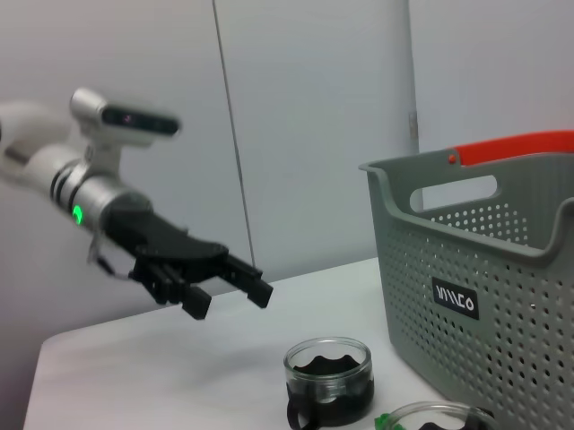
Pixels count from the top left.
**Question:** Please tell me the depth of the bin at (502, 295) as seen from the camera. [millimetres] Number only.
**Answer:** 361

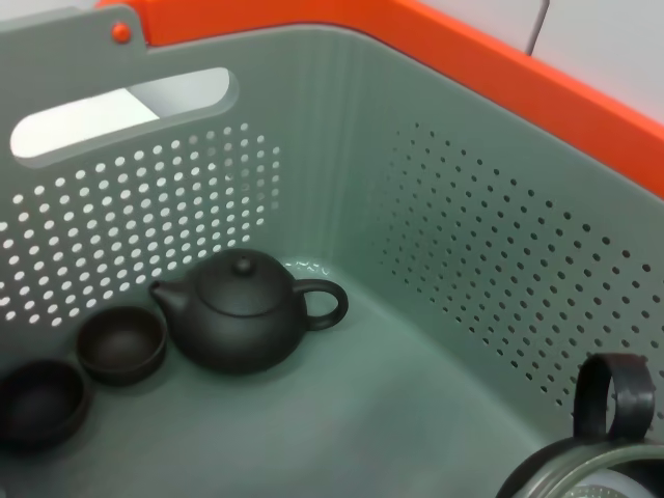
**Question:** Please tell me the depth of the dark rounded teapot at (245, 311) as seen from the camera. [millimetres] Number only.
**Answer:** 348

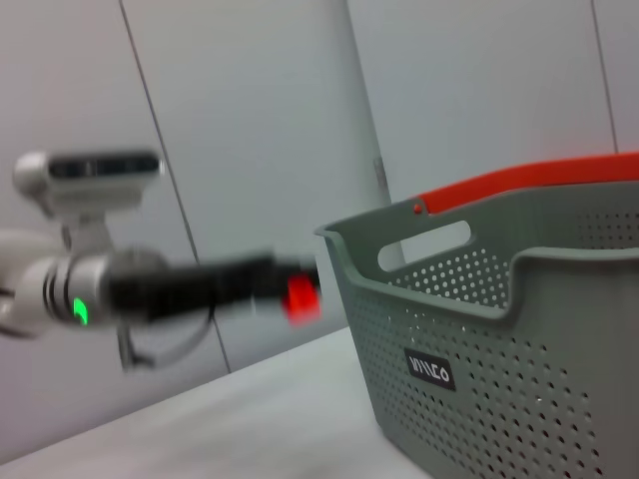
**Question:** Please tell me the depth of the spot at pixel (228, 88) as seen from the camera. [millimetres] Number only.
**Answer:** 838

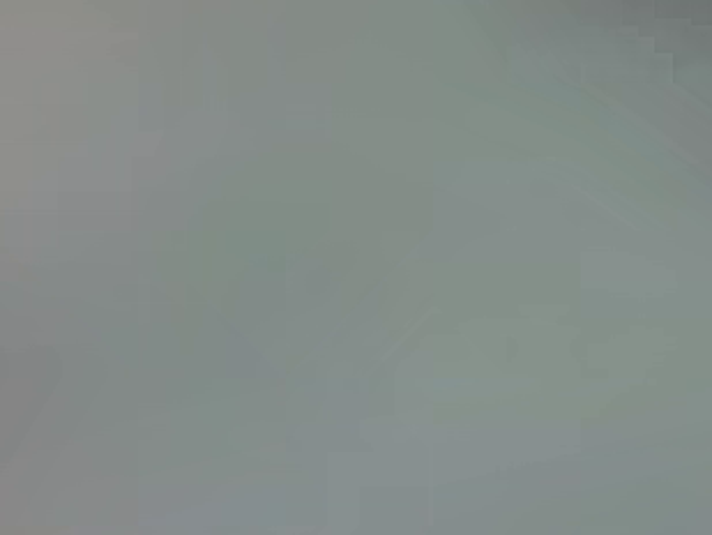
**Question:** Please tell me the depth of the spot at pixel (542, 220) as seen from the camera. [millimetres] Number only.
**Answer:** 231

